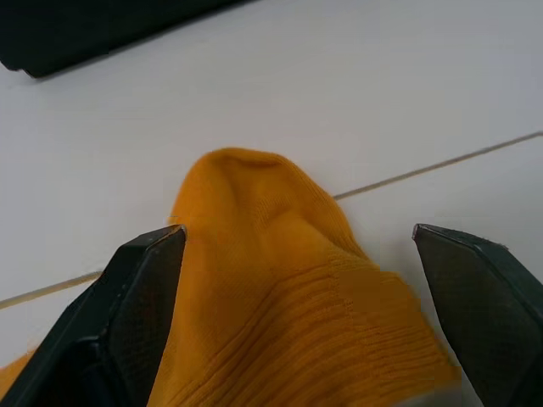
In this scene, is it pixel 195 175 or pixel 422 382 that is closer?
pixel 422 382

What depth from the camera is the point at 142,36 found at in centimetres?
24.4

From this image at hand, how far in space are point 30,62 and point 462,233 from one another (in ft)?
0.91

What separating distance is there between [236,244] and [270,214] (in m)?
0.02

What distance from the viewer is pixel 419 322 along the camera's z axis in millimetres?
90

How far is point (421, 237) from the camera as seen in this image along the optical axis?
9.1cm

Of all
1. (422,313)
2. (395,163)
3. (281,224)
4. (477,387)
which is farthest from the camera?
(395,163)

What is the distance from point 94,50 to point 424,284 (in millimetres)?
257

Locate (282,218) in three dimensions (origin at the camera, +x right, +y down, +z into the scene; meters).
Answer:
(0.004, 0.006, 0.116)

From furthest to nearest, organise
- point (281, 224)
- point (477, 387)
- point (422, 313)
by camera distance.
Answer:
1. point (281, 224)
2. point (422, 313)
3. point (477, 387)

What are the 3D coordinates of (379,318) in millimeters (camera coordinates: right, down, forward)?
(29, 31, 89)

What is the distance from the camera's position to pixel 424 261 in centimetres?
8.9

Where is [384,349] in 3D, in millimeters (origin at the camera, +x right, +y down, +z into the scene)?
(29, 38, 85)

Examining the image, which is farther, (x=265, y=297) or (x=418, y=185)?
(x=418, y=185)

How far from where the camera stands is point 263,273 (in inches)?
4.04

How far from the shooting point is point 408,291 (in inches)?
3.83

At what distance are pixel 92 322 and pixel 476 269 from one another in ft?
0.25

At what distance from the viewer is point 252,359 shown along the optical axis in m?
0.09

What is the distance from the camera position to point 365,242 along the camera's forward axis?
0.389 ft

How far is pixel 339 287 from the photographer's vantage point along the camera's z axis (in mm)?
94

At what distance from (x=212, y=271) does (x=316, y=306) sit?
0.03 m

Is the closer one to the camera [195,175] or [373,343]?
[373,343]

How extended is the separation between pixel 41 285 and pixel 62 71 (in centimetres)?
19.7
